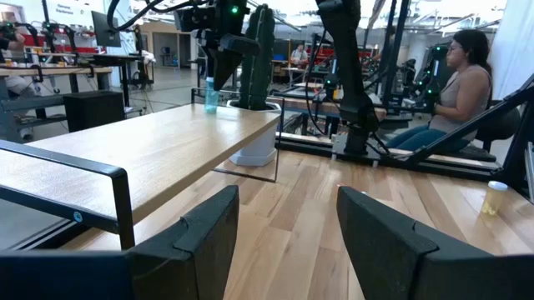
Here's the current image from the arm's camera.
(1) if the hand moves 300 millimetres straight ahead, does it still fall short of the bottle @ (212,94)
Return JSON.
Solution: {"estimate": true}
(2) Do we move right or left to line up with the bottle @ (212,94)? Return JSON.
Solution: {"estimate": "left"}
